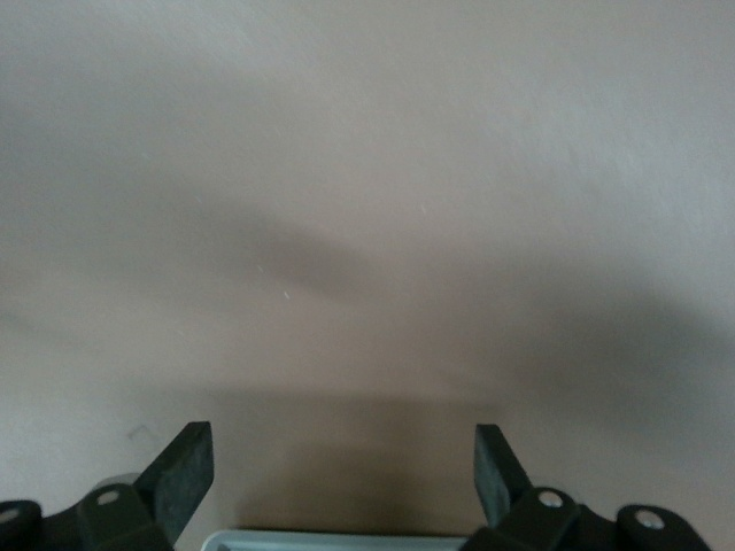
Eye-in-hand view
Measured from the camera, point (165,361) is 13.0 inches away.
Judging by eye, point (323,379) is 12.9 inches from the camera.
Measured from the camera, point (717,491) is 13.6 inches away.
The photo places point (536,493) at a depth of 4.2 inches.
